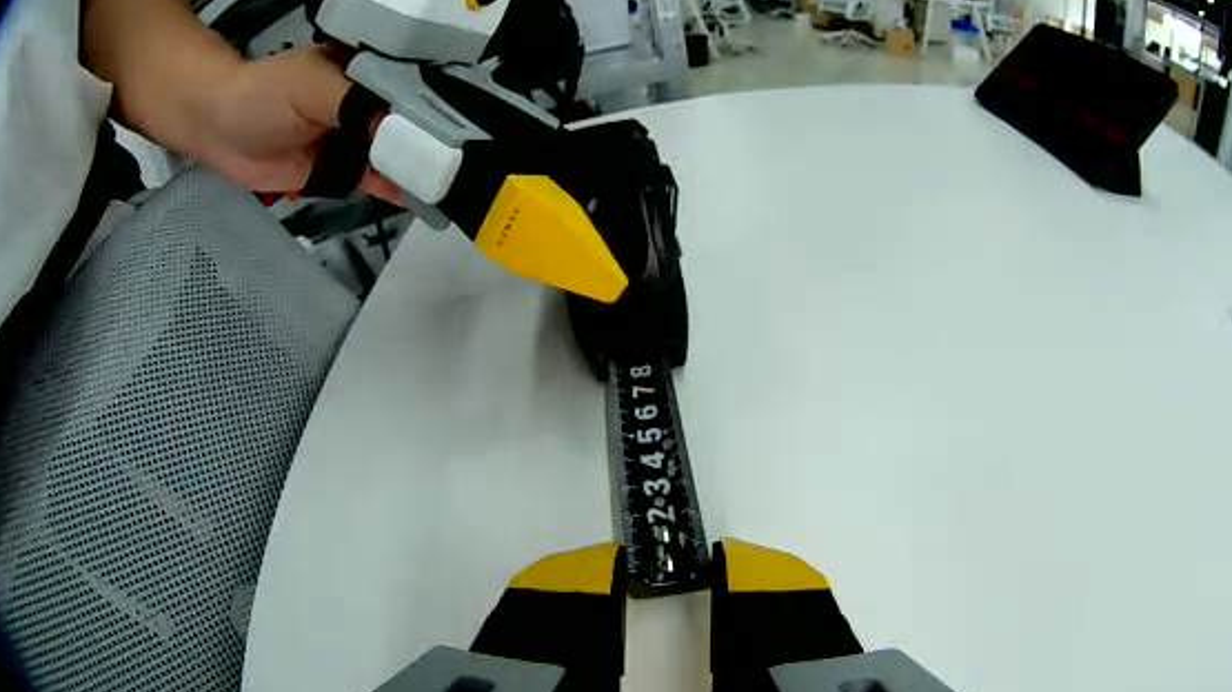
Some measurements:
Give me the range from the camera to the tape measure at (660,522).
1. 31 cm
2. 12 cm
3. 50 cm
4. 19 cm
2

Let's figure out how wide the tape measure at (660,522) is.
1. 1 cm
2. 2 cm
3. 4 cm
2

